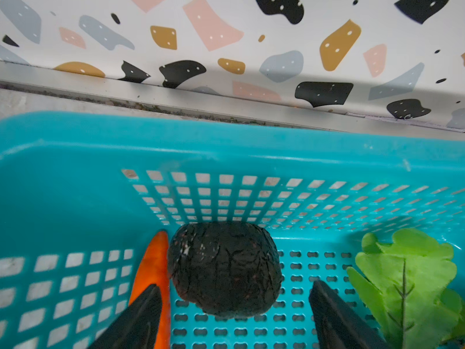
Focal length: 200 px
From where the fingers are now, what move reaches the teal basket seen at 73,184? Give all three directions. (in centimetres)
Left 6.9 cm, up 4.9 cm, forward 1.6 cm
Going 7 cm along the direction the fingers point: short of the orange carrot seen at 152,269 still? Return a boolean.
False
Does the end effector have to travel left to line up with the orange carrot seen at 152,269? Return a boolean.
True
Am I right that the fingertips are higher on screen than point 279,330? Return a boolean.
True
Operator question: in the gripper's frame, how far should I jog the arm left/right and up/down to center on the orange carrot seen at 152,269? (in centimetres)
Left 5.7 cm, down 2.4 cm
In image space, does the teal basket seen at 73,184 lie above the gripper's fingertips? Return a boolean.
True
